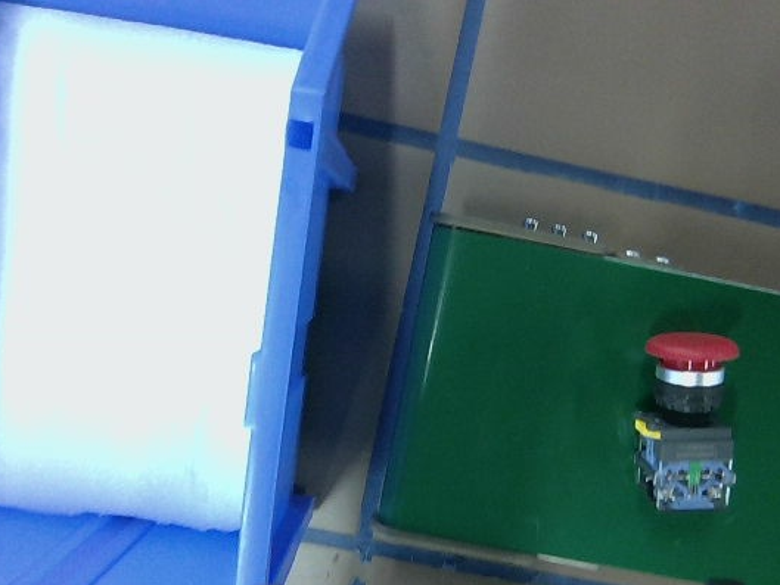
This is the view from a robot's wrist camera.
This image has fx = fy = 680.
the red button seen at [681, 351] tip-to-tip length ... 0.041 meters
